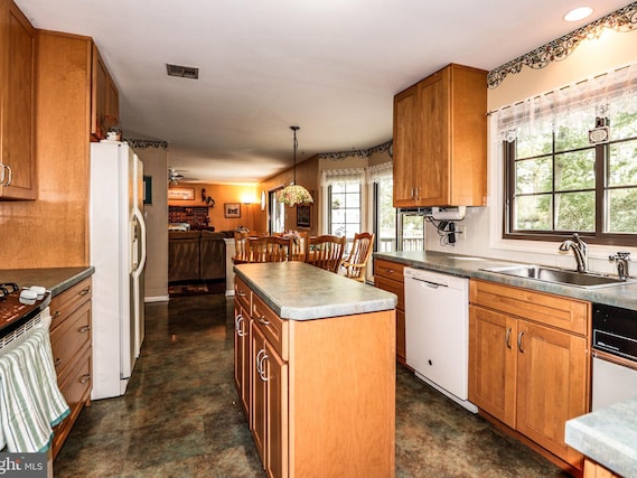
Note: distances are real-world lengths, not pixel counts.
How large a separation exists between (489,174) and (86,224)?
9.65ft

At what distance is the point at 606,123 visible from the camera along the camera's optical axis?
219cm

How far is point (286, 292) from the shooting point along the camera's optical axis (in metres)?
1.61

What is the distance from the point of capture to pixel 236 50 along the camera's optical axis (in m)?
2.63

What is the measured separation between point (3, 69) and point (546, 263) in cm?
338

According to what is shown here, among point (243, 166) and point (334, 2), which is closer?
point (334, 2)

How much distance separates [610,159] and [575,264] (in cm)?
67

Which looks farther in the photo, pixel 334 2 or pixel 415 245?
pixel 415 245

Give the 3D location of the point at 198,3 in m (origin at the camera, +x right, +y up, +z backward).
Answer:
(-0.65, 1.29, -2.07)

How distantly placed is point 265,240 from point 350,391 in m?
2.54

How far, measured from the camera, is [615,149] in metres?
2.20

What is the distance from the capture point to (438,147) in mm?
2932

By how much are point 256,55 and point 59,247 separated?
1.86 meters

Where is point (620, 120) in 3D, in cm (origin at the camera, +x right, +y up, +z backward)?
(178, 70, -217)

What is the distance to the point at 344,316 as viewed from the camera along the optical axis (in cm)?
142

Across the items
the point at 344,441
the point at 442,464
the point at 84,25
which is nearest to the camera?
the point at 344,441

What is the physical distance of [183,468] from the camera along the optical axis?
1.84m

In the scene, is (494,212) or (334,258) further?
(334,258)

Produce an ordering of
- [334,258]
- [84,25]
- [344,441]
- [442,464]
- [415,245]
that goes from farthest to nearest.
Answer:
[415,245] → [334,258] → [84,25] → [442,464] → [344,441]

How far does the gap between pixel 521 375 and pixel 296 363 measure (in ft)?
4.34

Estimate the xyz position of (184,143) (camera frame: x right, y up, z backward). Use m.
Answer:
(-2.05, 1.45, -5.79)

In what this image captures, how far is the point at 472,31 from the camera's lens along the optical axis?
7.67 feet

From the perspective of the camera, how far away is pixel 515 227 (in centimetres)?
283
